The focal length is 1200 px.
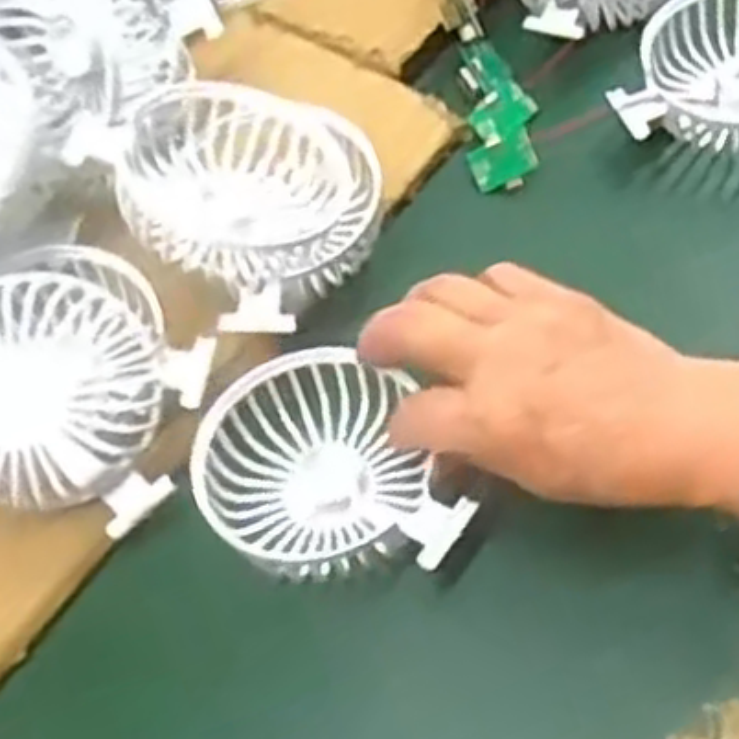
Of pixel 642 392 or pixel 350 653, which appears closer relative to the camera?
pixel 642 392

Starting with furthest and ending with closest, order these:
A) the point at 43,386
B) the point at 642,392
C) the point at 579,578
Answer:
1. the point at 579,578
2. the point at 43,386
3. the point at 642,392

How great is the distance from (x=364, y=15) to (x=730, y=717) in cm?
36.5

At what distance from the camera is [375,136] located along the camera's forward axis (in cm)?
55.2

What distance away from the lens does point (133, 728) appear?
1.468 ft

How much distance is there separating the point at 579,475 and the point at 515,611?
124 millimetres

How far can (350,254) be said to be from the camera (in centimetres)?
50.5

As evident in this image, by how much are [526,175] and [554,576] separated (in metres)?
0.177

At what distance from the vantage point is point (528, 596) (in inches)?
19.37

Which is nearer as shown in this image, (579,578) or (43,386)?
(43,386)

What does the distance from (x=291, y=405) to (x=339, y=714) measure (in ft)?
0.397

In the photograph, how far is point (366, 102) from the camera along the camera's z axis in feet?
1.839

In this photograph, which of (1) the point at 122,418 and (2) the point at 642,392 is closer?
(2) the point at 642,392

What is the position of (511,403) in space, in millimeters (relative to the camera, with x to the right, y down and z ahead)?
(47, 11, 387)

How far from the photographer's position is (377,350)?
0.435 m

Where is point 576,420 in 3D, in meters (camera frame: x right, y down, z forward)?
(0.067, 0.016, 0.382)

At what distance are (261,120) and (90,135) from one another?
70 millimetres

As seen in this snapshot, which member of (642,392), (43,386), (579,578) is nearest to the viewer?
(642,392)

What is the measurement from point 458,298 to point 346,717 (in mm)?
175

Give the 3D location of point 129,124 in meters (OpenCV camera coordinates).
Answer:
(-0.091, -0.096, 0.483)

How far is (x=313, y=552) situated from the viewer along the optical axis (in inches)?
17.33

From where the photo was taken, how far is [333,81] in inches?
22.34

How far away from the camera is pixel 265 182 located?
0.505m
